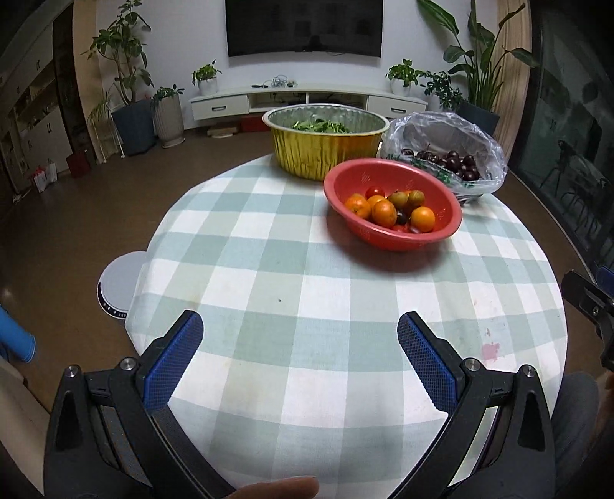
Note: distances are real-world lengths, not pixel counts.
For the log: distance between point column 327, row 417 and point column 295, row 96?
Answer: 217.1 cm
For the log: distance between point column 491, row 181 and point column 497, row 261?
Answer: 13.7 cm
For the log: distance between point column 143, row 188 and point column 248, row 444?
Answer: 175.6 cm
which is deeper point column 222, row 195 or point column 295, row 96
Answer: Point column 295, row 96
